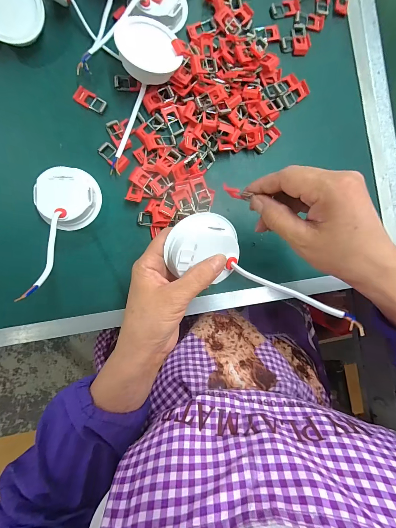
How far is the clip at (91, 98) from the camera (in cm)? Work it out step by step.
Endpoints: (74, 92), (105, 110)
True span ~ 4.2 cm
Apparent span = sqrt((105 - 74)**2 + (110 - 92)**2) = 36 px
Focal length ~ 260 px
Distance = focal length * true span / apparent span = 260 * 4.2 / 36 = 30.3 cm
